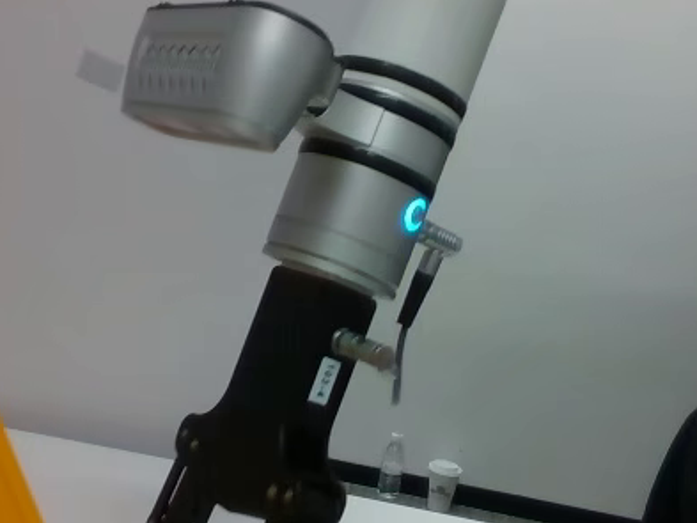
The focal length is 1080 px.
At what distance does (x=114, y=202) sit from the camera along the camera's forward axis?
775 mm

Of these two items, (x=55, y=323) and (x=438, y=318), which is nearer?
(x=55, y=323)

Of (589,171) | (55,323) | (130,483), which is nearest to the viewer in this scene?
(130,483)

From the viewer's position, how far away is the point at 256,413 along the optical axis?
16.77 inches

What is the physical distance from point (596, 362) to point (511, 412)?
255mm

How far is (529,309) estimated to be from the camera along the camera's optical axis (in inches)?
110.32

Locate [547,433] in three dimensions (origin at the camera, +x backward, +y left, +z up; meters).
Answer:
(-2.860, -0.524, -0.456)

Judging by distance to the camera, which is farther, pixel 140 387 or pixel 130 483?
pixel 140 387

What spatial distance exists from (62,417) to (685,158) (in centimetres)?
219.3

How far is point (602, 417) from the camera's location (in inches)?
111.91

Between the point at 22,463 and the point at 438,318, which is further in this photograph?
the point at 438,318

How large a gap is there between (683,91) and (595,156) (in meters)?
0.25

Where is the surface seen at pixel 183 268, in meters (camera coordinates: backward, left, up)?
(-0.780, 0.120, -0.005)

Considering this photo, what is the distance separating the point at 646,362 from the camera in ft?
9.21

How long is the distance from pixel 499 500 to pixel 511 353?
1.335 feet

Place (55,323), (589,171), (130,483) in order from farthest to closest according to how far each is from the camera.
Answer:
(589,171) → (55,323) → (130,483)

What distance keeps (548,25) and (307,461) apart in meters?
2.38

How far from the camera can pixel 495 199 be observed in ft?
9.03

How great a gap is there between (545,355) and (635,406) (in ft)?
0.89

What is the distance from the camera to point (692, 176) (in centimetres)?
270.4

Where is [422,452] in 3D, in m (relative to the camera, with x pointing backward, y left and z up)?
(-2.895, -0.200, -0.516)

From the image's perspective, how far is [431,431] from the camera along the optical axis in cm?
288.4

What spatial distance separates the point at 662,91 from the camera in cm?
267.2
